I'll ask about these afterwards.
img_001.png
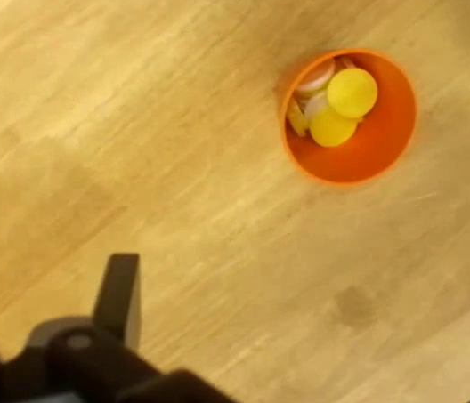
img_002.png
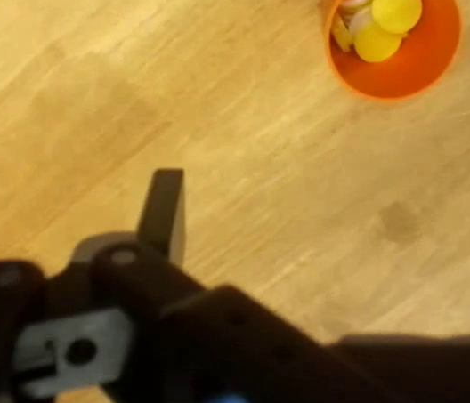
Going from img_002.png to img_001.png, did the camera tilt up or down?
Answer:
up
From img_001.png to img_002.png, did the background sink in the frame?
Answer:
no
